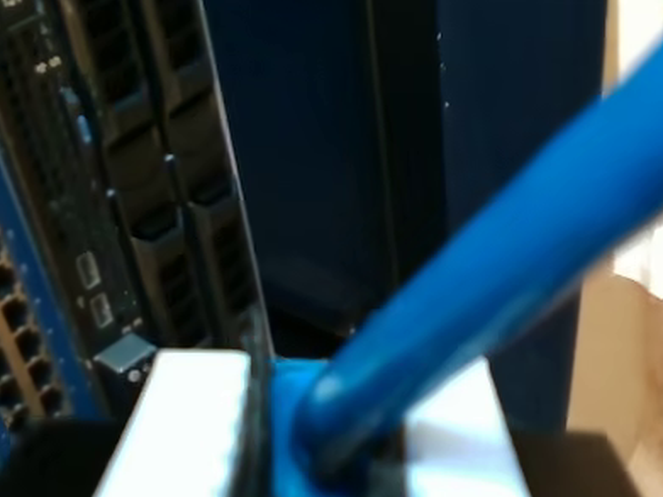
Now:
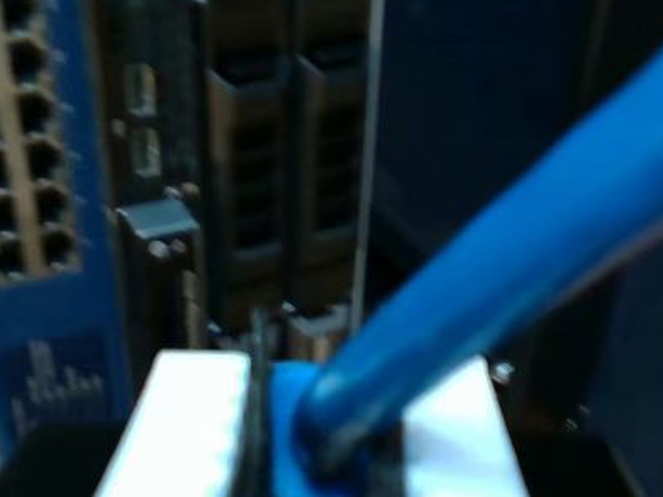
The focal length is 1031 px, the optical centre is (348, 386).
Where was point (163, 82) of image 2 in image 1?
[100, 257]
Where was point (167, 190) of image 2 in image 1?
[123, 330]
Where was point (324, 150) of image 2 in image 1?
[222, 259]
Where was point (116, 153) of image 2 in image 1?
[81, 320]
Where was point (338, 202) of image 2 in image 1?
[241, 291]
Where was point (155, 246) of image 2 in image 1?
[131, 375]
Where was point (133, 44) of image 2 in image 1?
[73, 241]
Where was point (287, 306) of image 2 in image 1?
hidden
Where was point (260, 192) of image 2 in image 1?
[187, 306]
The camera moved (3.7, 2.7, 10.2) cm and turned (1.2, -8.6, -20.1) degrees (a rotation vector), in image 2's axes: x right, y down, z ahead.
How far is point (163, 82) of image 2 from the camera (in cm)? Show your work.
Same point in image 1: (100, 257)
Lens distortion: small
With the camera's turn undone = (100, 257) rotated by (-1.2, 8.6, 20.1) degrees = (310, 232)
Parallax in y = 232 − 82 = 150 px
Pixels from centre = 232 − 386 = -154 px
Depth = (focal length × move down − pixels from centre × move ahead) ÷ parallax = (1031 × 2.7 − (-154) × 10.2) ÷ 150 = (2783.7 − (-1570.8)) ÷ 150 = 4354.5 ÷ 150 = 29.0 cm
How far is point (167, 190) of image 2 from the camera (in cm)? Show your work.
Same point in image 1: (123, 330)
Lens distortion: small
With the camera's turn undone = (123, 330) rotated by (-1.2, 8.6, 20.1) degrees = (307, 306)
Parallax in x = 307 − 167 = 140 px
Pixels from centre = 307 − 348 = -41 px
Depth = (focal length × move right − pixels from centre × move ahead) ÷ parallax = (1031 × 3.7 − (-41) × 10.2) ÷ 140 = (3814.7 − (-418.2)) ÷ 140 = 4232.9 ÷ 140 = 30.2 cm
